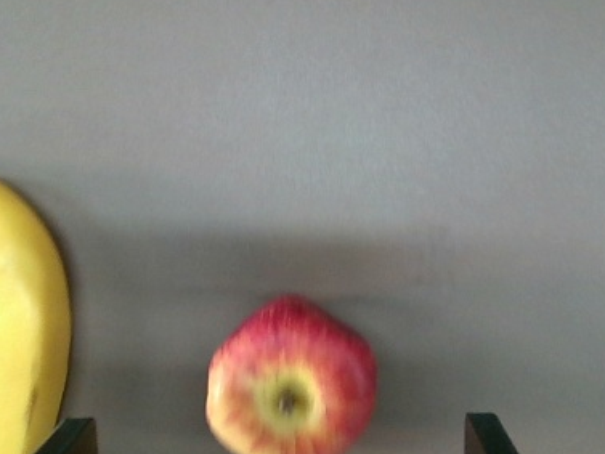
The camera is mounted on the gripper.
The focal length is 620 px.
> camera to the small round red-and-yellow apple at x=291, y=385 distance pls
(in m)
0.260 meters
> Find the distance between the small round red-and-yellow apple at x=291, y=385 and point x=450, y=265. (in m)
0.094 meters
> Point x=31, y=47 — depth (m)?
0.288 meters
